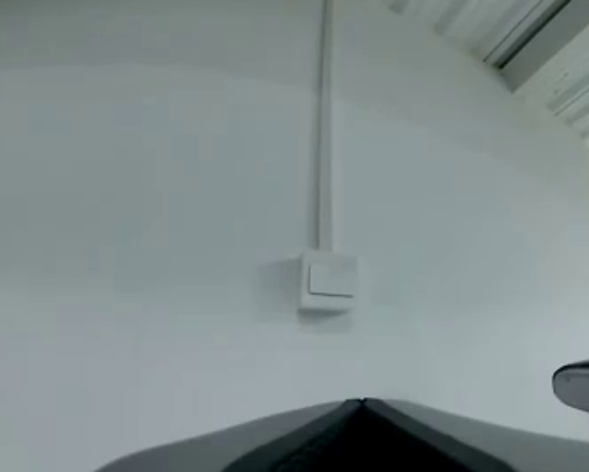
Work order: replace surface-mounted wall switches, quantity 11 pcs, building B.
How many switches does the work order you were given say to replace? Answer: The work order says to replace 11 pcs.
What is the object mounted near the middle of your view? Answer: A white wall switch
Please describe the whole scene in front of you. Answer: I'm looking up at a plain white wall with a light switch on it and a narrow conduit running up from the switch. A ribbed ceiling and a beam show in the upper right corner. A grey and black shape, probably part of my gripper, fills the bottom edge, and a rounded grey object pokes in at the right.
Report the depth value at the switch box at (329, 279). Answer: 37.5 cm
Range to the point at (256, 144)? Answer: 50.4 cm
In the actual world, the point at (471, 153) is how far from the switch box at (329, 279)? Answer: 61.4 cm
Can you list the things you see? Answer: Wall, switch, cable conduit, ribbed ceiling with a beam, dark and grey gripper parts, rounded grey object
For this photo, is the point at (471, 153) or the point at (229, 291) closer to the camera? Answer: The point at (229, 291)
